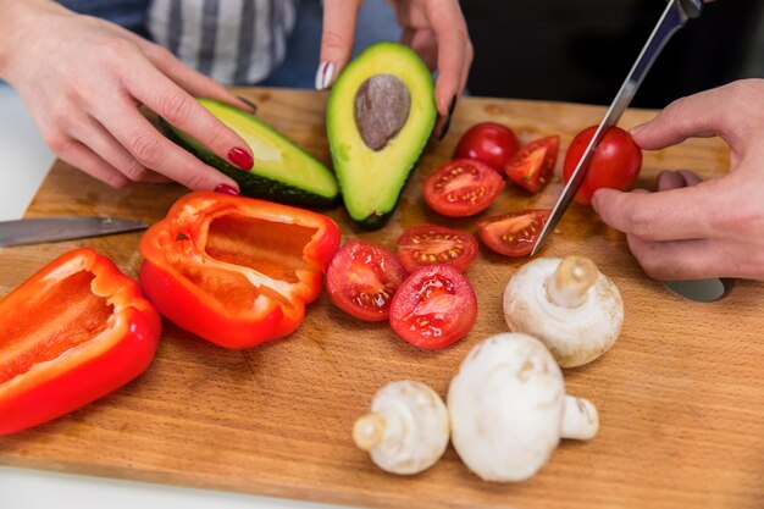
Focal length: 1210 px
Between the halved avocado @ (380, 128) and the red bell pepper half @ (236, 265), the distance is 11.4 cm.
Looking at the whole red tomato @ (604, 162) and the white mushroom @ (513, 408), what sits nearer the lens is the white mushroom.
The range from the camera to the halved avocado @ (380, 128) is 64.9 cm.
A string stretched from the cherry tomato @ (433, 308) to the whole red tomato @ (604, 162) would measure 13.0 cm.
